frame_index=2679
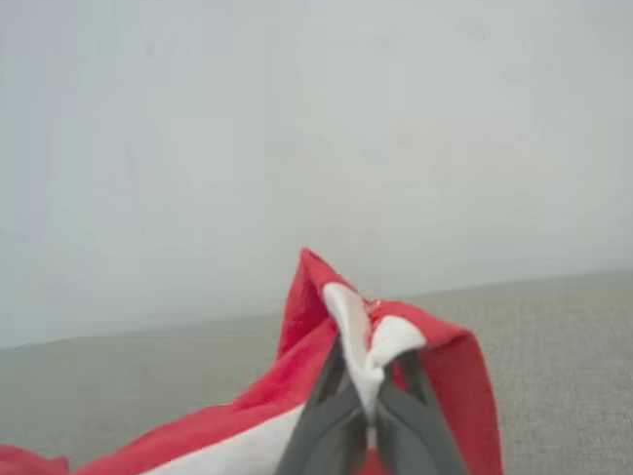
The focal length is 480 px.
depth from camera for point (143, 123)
60.9 centimetres
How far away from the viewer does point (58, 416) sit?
38.0 centimetres
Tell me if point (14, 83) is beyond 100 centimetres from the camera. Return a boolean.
false
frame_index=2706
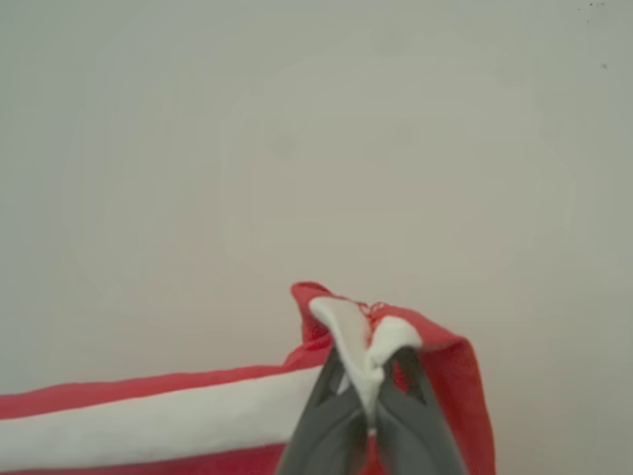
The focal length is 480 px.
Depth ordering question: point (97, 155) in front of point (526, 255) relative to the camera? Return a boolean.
false
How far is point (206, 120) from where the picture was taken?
31.8 centimetres
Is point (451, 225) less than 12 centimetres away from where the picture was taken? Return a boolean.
false
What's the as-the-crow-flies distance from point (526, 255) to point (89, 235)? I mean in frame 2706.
28.2 centimetres
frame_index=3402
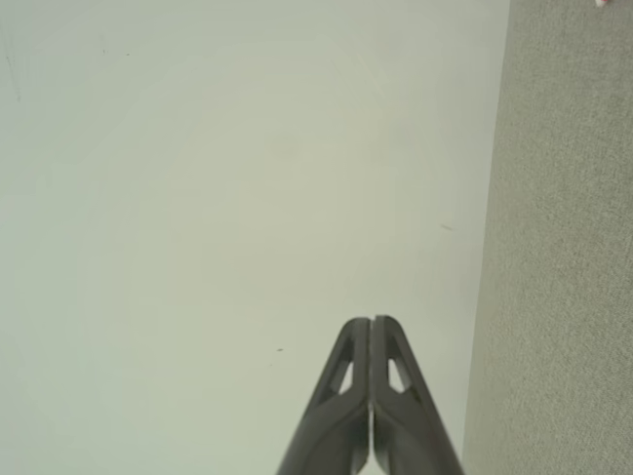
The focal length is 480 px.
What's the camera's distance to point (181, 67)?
60.0 centimetres
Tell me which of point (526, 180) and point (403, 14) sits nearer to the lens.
point (526, 180)
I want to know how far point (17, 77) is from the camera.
58.2 centimetres
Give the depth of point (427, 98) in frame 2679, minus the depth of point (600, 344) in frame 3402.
29.5 centimetres
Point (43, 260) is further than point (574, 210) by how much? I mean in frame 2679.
24.4 centimetres
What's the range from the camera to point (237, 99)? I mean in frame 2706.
31.2 centimetres
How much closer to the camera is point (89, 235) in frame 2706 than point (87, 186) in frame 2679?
31.9 centimetres
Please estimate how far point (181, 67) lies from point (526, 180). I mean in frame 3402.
42.9 centimetres
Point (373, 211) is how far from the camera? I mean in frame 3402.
62.0 centimetres
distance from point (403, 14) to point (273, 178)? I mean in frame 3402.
23.7 centimetres
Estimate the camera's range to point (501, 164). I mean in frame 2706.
25.2 centimetres
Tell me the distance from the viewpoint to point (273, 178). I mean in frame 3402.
61.6 centimetres
